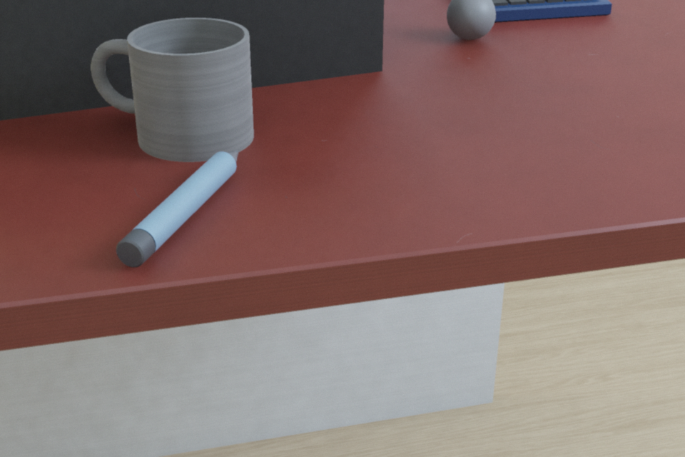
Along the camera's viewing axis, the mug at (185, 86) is 62.8 cm out.
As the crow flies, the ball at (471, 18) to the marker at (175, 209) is 40.2 cm.
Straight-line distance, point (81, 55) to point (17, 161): 10.6 cm.
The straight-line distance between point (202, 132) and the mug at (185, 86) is 3.4 cm.
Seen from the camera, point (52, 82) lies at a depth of 71.7 cm.
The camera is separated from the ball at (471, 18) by 85.6 cm.
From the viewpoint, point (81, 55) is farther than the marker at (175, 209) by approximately 15.4 cm.
